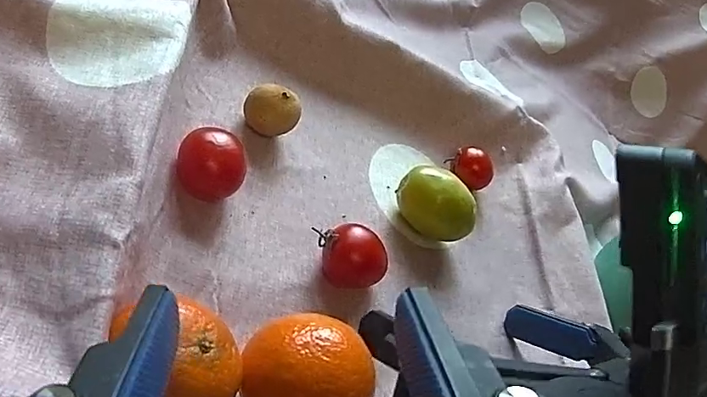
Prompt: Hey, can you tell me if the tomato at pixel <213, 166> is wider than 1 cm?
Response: yes

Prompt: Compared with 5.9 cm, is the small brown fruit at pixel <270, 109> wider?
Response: no

